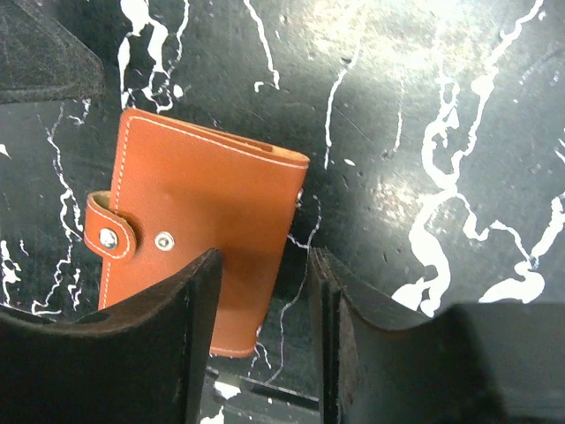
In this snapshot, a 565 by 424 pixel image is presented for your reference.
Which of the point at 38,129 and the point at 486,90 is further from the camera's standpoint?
the point at 38,129

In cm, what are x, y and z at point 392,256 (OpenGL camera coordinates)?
(5.0, -1.9, -16.0)

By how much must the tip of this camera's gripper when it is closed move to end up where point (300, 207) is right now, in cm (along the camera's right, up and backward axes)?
(1.6, 2.0, -0.9)

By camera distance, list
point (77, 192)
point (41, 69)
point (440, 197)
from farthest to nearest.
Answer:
point (77, 192) > point (440, 197) > point (41, 69)

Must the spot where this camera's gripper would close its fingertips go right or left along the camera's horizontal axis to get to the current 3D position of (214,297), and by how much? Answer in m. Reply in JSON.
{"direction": "left", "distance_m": 0.019}

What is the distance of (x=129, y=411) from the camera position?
66mm

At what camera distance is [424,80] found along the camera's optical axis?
13.4cm

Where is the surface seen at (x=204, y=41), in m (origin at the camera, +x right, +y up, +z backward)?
(-0.032, 0.070, -0.140)

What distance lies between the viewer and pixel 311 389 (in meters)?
0.19

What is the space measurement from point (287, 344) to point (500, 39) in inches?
6.52

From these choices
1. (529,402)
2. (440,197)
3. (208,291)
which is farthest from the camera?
(440,197)

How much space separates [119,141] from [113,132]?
27mm

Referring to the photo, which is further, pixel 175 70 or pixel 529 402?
pixel 175 70

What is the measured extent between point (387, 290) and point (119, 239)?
0.12m

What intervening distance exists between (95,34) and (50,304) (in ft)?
0.49

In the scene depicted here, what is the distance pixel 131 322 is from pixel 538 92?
0.16 metres

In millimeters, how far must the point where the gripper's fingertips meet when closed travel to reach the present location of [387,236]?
57

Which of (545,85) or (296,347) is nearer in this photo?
(545,85)

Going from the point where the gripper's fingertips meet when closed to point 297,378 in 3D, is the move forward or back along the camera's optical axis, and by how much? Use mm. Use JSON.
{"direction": "forward", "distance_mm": 43}

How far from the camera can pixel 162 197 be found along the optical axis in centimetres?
14.2

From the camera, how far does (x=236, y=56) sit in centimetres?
14.0

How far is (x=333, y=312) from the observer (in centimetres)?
10.1

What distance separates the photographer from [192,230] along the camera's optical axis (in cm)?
14.7

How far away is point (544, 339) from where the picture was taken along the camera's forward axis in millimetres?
32

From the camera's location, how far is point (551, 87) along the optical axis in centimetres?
12.9

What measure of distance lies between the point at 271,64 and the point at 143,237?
90 mm

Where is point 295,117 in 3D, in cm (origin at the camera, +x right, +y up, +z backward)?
(0.5, 4.1, -14.5)
